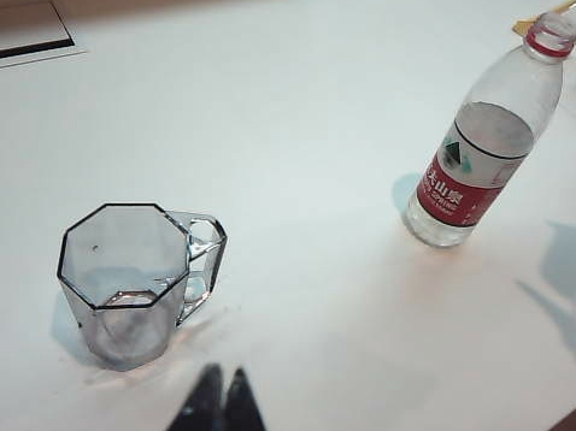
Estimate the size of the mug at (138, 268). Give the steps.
Actual size ≈ 12.0 cm
Edge pixels: (118, 366), (152, 203)
Apparent size = √((152 − 118)² + (366 − 203)²) = 167 px
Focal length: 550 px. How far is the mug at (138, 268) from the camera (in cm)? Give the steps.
Depth = focal length × actual size ÷ apparent size = 550 × 12.0 ÷ 167 = 39.5 cm
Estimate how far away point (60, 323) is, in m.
0.410
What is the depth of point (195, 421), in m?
0.082
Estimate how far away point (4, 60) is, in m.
0.590
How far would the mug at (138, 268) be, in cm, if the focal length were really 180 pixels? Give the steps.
Depth = focal length × actual size ÷ apparent size = 180 × 12.0 ÷ 167 = 12.9 cm
